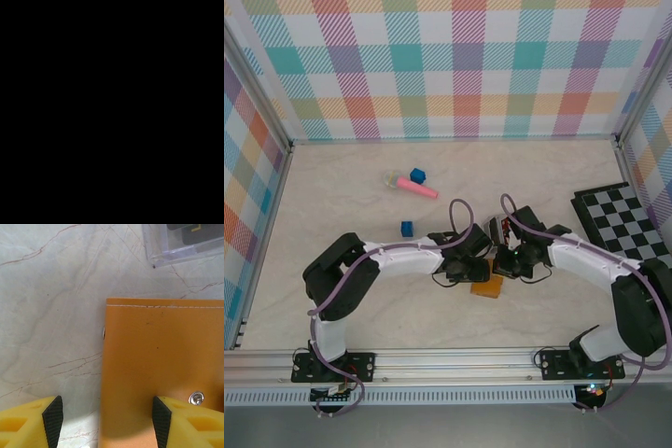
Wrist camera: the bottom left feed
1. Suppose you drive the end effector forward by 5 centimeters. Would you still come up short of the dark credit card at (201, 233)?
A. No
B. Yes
A.
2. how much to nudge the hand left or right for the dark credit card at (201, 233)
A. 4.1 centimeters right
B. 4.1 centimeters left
A.
